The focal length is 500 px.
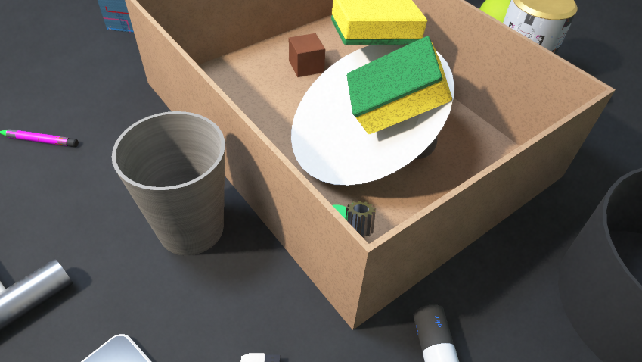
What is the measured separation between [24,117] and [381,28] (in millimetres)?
414

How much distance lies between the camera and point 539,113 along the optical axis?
53.0 cm

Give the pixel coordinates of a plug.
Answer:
[259, 361]

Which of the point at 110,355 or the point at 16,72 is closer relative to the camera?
the point at 110,355

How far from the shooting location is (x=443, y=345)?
1.277 ft

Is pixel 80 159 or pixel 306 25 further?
pixel 306 25

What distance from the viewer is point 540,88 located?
51.6 cm

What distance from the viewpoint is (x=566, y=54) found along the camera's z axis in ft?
2.296

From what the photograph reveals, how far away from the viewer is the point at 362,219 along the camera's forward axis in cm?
42.8

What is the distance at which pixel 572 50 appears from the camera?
708 millimetres

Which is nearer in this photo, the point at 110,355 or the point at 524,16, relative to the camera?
the point at 110,355

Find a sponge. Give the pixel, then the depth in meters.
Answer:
[398,86], 0.473 meters

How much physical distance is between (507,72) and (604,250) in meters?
0.234

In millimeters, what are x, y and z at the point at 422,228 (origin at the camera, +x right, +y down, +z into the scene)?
(75, 35, 368)

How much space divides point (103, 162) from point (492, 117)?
17.30 inches

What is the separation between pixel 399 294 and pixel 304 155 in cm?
18.6

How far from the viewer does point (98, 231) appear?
479 mm

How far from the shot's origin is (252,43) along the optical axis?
26.79 inches

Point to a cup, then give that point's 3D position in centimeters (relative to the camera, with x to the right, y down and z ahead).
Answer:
[172, 163], at (-13.6, -1.6, 46.1)

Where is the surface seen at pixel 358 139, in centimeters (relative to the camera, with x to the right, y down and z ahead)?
(4.0, -4.4, 54.0)
